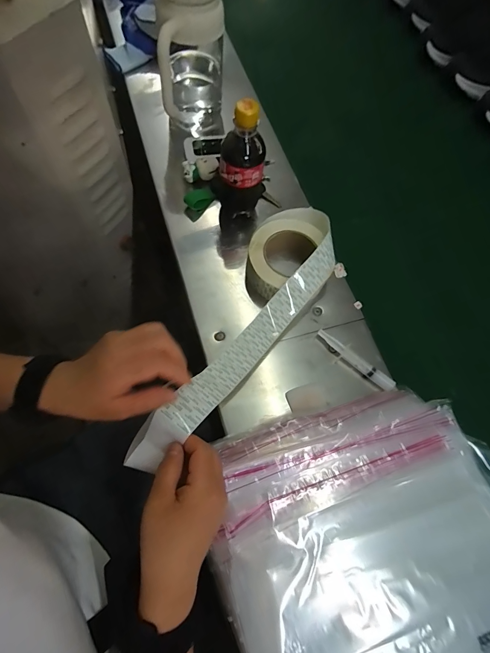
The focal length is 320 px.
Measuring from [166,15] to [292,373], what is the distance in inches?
20.14

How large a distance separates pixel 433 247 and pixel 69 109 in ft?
2.037

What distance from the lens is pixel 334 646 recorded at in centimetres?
26.5

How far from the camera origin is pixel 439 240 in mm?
583

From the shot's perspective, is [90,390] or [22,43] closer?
[90,390]

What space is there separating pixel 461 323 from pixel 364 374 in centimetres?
24.5

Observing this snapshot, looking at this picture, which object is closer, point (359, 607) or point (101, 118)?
point (359, 607)

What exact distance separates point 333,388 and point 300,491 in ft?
0.484

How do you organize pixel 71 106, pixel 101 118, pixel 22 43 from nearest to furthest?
pixel 22 43 < pixel 71 106 < pixel 101 118

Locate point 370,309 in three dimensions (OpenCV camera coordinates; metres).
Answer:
(0.225, -0.026, 0.588)

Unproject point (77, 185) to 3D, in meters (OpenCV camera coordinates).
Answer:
(-0.294, -0.243, 0.571)

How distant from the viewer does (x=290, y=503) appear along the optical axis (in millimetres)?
318

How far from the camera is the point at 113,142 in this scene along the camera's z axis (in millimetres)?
581

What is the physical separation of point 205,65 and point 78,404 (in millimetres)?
601

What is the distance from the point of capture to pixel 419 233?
585 millimetres

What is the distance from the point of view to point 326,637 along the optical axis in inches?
10.54

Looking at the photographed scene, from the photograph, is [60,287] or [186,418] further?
[60,287]

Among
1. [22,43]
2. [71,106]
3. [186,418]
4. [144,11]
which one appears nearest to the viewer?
[186,418]

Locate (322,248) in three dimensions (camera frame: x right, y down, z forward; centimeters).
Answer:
(10.2, -10.1, 44.0)

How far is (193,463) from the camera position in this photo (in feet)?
0.880

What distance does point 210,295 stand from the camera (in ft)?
1.538

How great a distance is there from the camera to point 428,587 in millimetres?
296

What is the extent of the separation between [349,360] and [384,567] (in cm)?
23.3
